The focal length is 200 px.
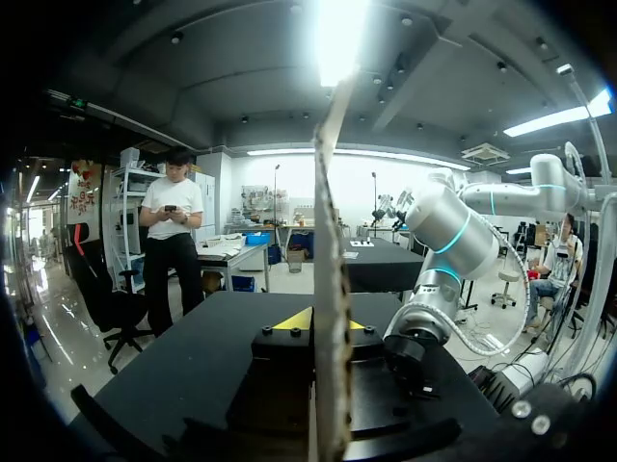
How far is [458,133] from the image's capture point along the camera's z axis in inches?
150.52

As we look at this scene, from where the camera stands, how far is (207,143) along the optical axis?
3732mm

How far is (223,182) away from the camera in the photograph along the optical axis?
4207 mm

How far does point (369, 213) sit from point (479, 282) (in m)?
2.965

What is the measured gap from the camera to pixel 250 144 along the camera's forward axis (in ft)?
13.840

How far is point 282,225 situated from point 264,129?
2368mm

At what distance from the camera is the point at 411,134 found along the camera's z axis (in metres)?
4.173

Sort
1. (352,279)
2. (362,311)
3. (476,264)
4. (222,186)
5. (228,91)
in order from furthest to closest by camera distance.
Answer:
(222,186)
(228,91)
(352,279)
(362,311)
(476,264)

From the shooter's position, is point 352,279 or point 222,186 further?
point 222,186

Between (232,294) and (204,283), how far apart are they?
1.441m

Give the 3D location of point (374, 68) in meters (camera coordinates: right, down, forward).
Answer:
(0.861, -2.583, 2.190)

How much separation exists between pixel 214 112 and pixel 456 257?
16.052 ft

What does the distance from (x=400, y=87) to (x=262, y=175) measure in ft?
12.098

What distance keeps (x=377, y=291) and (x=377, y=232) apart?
3.255 m

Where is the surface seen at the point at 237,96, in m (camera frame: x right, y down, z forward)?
(-1.539, -2.719, 2.969)

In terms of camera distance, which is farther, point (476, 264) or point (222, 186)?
point (222, 186)

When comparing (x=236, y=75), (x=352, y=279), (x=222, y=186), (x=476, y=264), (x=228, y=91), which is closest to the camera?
(x=476, y=264)

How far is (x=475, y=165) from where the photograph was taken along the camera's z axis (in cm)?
413.3

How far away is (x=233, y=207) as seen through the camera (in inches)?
186.30

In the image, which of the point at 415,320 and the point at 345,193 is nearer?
the point at 415,320

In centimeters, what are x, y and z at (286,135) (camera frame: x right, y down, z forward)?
(-71.6, -237.6, 421.2)

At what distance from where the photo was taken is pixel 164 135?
2.544 metres

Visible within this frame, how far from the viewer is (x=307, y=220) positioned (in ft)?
14.775
